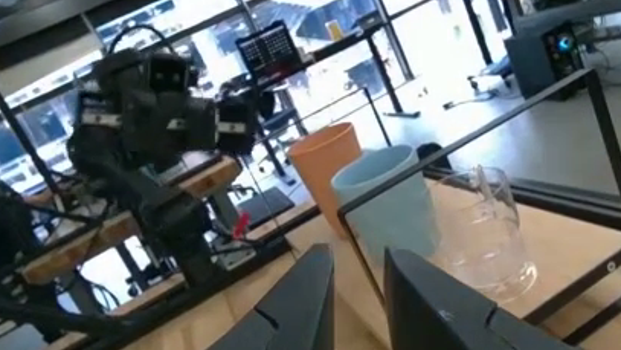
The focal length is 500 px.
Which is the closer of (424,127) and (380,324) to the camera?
(380,324)

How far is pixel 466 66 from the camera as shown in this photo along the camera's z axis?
467.9 centimetres

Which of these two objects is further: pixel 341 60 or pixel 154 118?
pixel 341 60

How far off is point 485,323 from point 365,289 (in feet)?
1.333

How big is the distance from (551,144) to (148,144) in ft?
9.266

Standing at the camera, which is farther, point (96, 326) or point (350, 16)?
point (350, 16)

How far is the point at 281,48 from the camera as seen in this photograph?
4.211m

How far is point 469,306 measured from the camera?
0.251 ft

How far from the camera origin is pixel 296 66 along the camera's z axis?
13.915 ft

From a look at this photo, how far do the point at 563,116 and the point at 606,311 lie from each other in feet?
10.301

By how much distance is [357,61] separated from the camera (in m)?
4.572

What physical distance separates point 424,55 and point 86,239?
12.193 ft

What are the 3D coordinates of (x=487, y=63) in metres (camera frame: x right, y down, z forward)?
(1.602, -1.007, 4.488)

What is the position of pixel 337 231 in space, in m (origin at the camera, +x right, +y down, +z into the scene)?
(0.033, 0.068, 0.602)

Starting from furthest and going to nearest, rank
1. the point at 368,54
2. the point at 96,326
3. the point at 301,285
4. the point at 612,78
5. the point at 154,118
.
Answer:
the point at 368,54, the point at 612,78, the point at 96,326, the point at 154,118, the point at 301,285

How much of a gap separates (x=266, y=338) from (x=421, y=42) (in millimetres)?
4816

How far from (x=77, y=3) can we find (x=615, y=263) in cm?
455.8

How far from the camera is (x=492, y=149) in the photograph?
3204 mm

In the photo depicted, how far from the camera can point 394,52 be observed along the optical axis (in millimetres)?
4578

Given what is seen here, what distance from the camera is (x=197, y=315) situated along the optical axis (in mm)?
699

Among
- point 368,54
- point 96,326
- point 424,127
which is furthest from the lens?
point 368,54

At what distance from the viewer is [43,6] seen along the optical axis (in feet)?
13.357

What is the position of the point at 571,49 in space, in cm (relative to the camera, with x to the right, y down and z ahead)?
(177.3, -85.0, 334.5)
